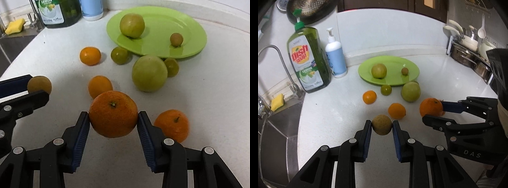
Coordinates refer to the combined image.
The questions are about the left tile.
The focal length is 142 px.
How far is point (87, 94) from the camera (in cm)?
20.4
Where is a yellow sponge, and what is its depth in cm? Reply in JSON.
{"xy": [14, 27], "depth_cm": 43.8}
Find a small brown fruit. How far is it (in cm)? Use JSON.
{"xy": [176, 39], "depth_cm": 23.4}
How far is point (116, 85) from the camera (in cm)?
20.9
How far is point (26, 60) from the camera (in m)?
0.282
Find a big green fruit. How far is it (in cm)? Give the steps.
Location: (149, 73)
Endpoints: (149, 55), (149, 92)
Span in pixels = 92 - 55 = 37 px
Actual span ~ 4.8 cm
Distance = focal length * actual span / span in pixels = 142 * 4.8 / 37 = 18.4 cm
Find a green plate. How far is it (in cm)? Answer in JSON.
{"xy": [191, 27], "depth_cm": 27.9}
